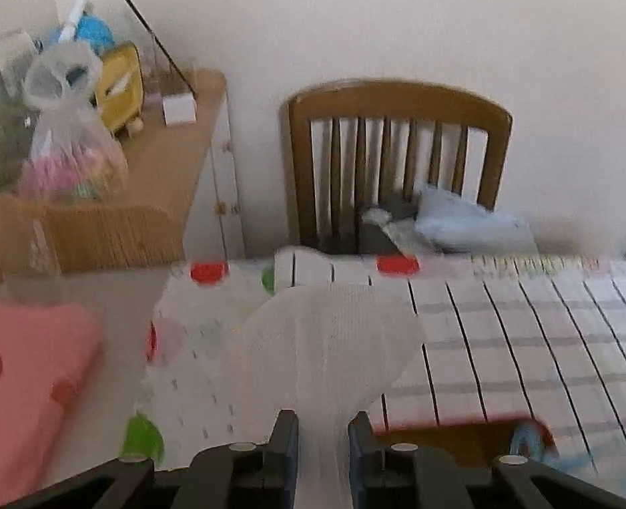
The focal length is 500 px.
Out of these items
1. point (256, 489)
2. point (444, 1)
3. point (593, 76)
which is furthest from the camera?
point (593, 76)

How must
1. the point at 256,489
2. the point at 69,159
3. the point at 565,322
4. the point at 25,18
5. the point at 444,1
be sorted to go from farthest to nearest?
1. the point at 444,1
2. the point at 25,18
3. the point at 69,159
4. the point at 565,322
5. the point at 256,489

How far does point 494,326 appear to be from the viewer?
1.388ft

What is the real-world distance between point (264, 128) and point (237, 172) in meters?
0.123

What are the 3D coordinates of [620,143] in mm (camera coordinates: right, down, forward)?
(815, -314, 1132)

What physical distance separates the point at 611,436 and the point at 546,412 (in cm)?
5.9

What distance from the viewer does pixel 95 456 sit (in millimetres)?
320

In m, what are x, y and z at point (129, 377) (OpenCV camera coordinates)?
(-0.152, 0.099, 0.383)

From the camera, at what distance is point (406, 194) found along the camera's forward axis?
1090 millimetres

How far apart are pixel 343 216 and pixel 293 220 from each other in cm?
11.8

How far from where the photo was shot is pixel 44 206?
467mm

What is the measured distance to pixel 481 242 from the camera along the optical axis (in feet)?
2.993

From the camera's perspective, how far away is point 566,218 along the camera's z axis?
1.253 metres

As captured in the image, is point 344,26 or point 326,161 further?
point 326,161

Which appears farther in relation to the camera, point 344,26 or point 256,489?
point 344,26

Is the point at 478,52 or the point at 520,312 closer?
the point at 520,312

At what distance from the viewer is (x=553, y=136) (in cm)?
112.2

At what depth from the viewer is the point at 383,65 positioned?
102.3 cm

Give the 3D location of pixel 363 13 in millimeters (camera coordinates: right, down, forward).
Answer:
(102, -506, 957)

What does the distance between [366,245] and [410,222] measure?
0.317 ft

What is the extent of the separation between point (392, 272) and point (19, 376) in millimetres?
359

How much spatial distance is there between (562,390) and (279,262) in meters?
0.270

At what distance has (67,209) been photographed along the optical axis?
18.69 inches
